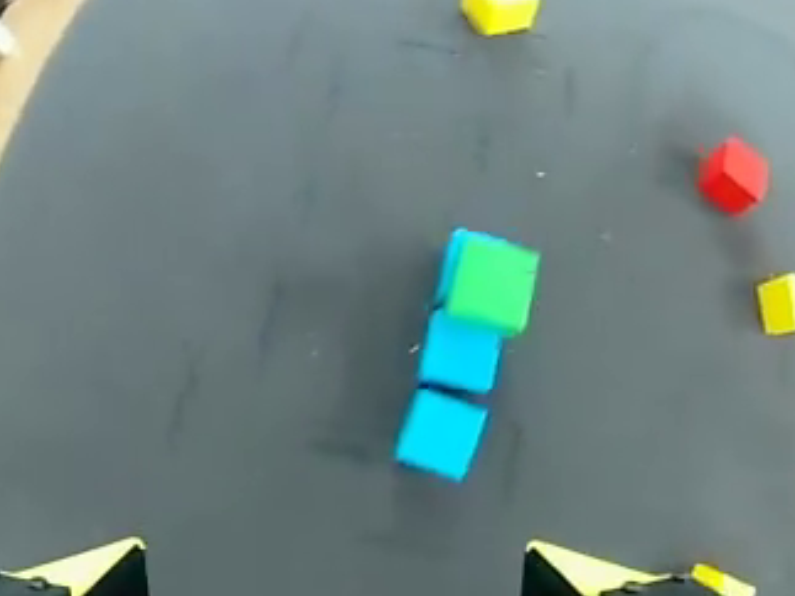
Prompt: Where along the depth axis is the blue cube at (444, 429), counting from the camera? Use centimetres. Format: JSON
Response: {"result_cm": 21.2}

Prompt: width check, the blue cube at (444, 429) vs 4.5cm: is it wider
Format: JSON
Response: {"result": false}

